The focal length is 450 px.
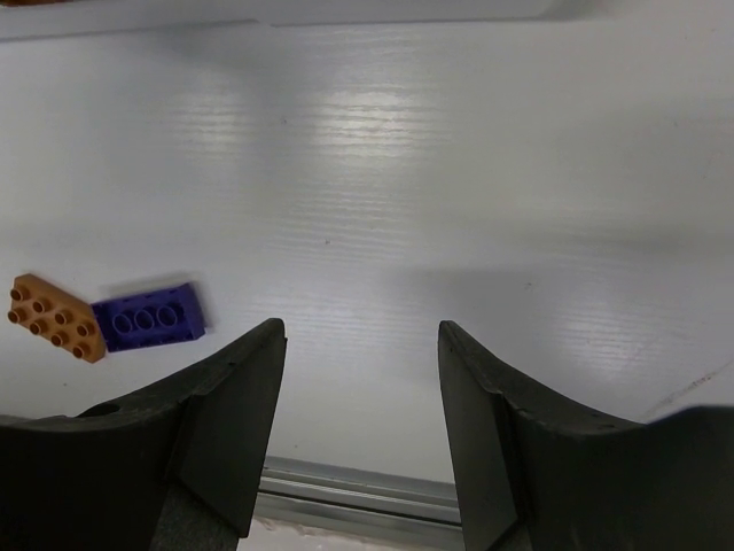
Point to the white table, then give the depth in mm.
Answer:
[459,172], 205 mm

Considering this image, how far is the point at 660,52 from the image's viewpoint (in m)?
0.175

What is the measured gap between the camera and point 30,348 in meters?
0.296

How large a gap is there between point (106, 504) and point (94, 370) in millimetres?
276

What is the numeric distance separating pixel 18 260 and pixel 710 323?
381 mm

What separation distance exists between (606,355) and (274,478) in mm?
206

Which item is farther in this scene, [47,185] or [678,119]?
[47,185]

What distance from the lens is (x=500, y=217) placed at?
0.206 m

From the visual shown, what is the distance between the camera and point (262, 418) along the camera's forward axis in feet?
0.402

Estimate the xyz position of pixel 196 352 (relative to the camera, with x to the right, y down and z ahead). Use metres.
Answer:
(-0.107, 0.048, 0.266)

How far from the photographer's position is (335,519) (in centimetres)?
27.7

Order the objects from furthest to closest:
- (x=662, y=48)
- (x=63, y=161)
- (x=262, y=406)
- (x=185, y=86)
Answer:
1. (x=63, y=161)
2. (x=185, y=86)
3. (x=662, y=48)
4. (x=262, y=406)

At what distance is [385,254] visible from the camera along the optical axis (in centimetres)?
22.3

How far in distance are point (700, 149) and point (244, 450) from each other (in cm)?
20.1

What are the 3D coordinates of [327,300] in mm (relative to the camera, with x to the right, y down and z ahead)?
(-26, 15, 237)

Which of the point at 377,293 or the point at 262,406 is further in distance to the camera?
the point at 377,293

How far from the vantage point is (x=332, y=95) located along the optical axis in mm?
208

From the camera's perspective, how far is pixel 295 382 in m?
0.256
